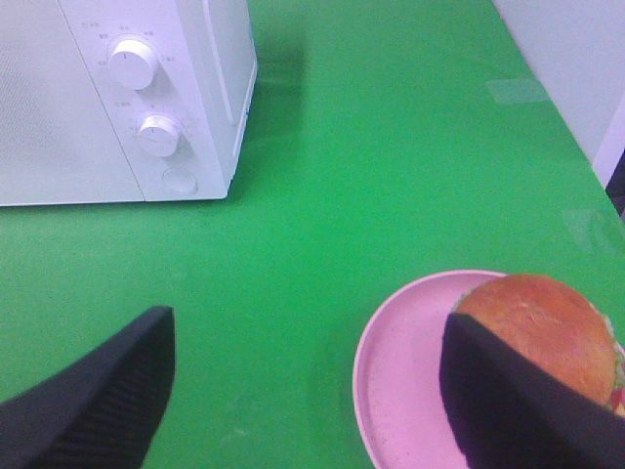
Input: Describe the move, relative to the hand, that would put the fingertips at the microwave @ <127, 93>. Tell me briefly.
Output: 6.4in to the left, 0.7in up and 14.2in forward.
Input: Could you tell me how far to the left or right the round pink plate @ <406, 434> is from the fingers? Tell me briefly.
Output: Roughly 2.8in to the right.
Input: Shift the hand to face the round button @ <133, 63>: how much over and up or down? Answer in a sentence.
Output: I'd say 5.6in to the left and 1.8in up.
